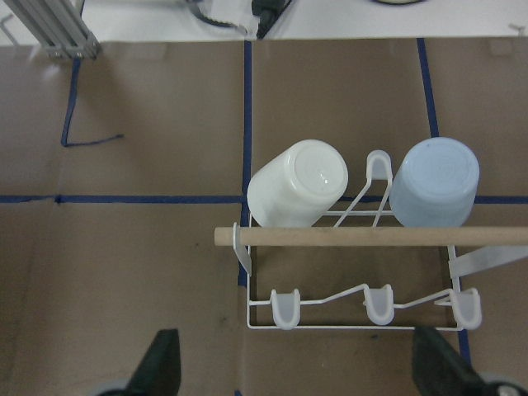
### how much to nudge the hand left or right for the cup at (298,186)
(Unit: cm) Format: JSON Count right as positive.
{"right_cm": 1.3}

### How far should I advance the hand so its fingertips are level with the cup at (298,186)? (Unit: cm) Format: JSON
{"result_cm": 14.8}

